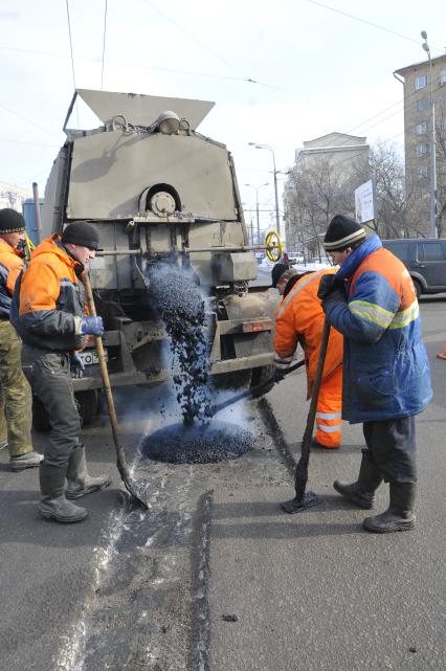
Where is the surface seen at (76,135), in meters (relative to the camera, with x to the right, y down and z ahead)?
(-1.47, -2.01, 5.39)

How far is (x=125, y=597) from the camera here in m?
2.50

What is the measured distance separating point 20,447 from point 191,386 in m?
1.48

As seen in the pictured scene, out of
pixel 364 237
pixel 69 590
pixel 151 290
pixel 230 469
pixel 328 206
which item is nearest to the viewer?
pixel 69 590

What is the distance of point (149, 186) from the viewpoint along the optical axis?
5.52m

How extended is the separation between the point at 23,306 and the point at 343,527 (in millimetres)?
2254

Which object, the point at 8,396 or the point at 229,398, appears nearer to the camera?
the point at 8,396

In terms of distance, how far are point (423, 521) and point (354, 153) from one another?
66876mm

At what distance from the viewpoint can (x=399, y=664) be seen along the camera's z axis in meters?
2.02

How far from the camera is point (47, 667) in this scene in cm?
205

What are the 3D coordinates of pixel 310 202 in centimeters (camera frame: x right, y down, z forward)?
(652, -991, 3991)

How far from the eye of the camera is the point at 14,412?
14.1ft

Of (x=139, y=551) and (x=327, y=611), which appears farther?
(x=139, y=551)

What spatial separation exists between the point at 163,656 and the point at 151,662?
0.05 metres

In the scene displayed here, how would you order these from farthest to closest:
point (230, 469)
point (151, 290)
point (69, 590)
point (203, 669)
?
point (151, 290) > point (230, 469) > point (69, 590) > point (203, 669)

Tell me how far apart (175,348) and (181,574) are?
2.29 meters

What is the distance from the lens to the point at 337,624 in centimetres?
223

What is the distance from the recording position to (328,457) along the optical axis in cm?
414

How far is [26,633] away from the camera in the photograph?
7.36 ft

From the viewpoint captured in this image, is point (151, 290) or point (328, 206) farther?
point (328, 206)

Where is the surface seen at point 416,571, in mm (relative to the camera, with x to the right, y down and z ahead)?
(937, 1143, 2598)

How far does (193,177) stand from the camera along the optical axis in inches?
228

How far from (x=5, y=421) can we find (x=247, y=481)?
2.36 metres
